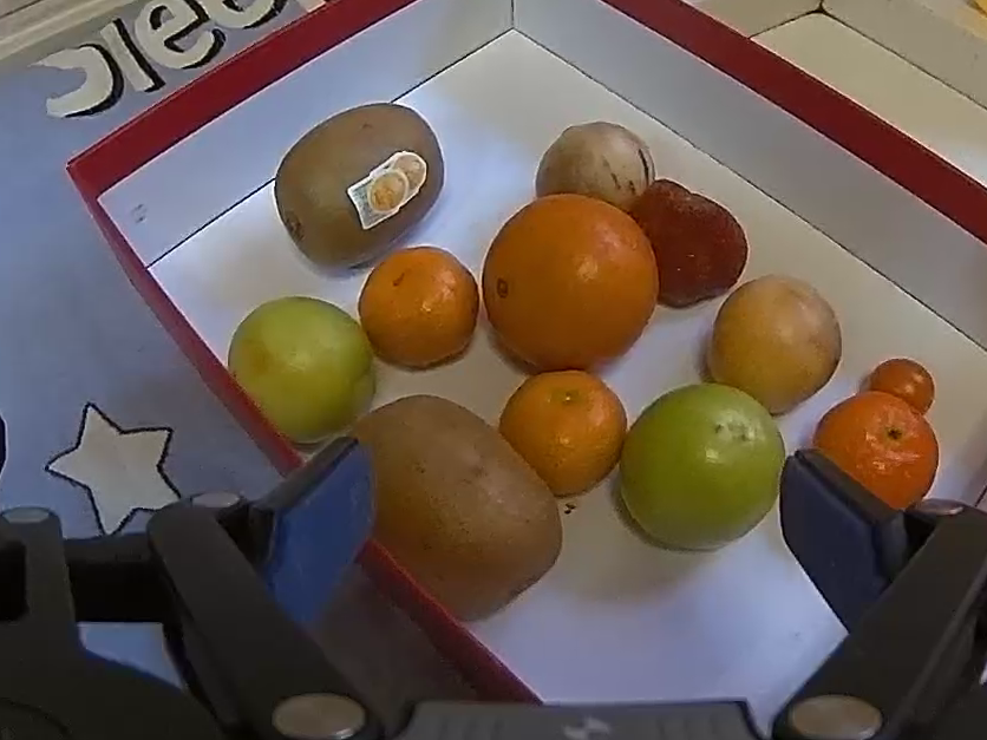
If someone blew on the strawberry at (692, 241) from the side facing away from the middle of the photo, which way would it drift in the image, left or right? Left.
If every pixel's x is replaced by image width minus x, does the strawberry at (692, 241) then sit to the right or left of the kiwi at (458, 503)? Left.
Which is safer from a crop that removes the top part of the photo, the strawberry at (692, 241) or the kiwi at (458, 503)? The kiwi.
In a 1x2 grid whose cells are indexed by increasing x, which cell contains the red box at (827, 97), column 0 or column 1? Column 1.
